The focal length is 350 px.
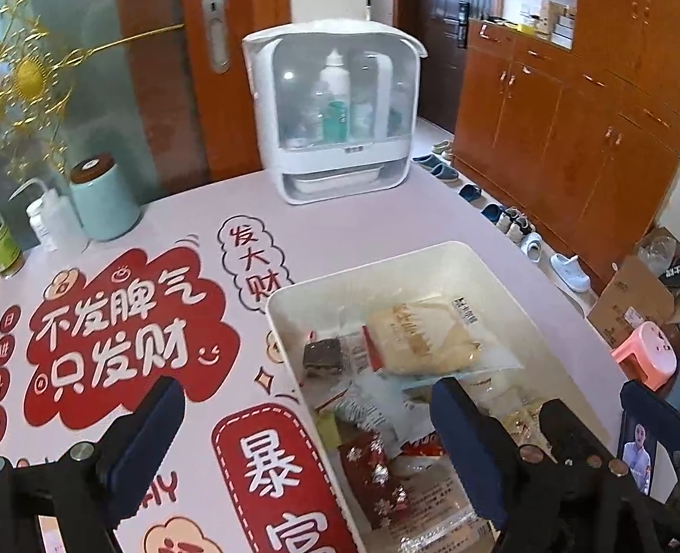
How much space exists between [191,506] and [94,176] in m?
0.502

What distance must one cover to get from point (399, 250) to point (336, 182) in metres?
0.164

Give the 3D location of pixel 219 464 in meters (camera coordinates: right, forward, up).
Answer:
(-0.115, 0.289, -0.186)

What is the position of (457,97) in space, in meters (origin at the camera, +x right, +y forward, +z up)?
(1.027, 2.528, 1.507)

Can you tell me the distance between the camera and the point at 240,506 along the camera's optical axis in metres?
0.261

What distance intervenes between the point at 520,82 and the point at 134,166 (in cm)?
188.4

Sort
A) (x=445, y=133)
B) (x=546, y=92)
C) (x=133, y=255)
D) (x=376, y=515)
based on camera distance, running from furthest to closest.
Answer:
(x=445, y=133), (x=546, y=92), (x=133, y=255), (x=376, y=515)

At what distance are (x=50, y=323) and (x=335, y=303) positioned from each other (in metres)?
0.434

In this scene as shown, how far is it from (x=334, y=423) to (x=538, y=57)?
194.6cm

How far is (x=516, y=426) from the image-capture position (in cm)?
27.9

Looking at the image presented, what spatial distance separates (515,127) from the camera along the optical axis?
5.456 ft

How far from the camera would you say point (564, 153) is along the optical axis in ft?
4.719

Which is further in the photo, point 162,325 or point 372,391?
point 162,325

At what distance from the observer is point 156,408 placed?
8.7cm

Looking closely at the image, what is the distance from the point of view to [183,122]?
57.3 cm

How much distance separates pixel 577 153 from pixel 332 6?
1.494 m

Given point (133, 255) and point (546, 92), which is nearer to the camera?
point (133, 255)

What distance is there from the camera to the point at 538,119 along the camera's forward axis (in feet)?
4.921

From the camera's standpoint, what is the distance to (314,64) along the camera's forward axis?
18.08 inches

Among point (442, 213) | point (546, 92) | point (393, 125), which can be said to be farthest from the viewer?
point (546, 92)

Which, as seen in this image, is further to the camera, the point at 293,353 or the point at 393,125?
the point at 393,125

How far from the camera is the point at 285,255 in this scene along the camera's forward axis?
1.646 feet

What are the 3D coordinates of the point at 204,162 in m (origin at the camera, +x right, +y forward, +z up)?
(-0.275, 0.647, 0.240)
